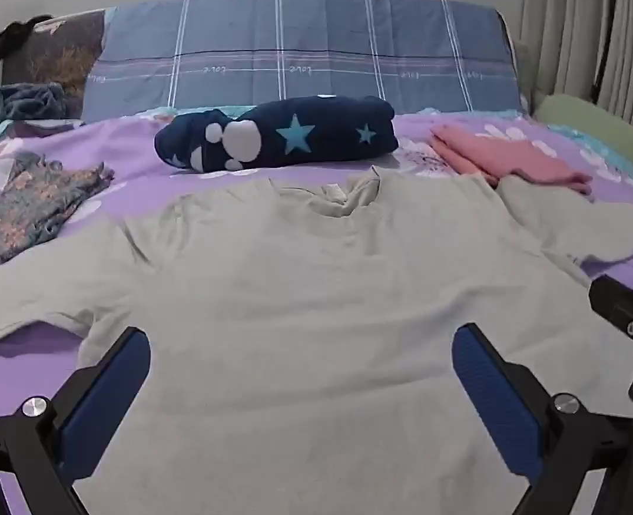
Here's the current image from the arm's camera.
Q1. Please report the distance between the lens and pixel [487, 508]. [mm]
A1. Around 151 mm.

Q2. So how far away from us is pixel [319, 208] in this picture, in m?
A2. Around 0.391 m.

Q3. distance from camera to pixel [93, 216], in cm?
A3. Around 38.4 cm.

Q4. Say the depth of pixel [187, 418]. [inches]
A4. Around 7.7 in.

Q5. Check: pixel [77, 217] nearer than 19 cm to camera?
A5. No.

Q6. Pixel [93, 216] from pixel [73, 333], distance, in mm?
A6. Around 211 mm.

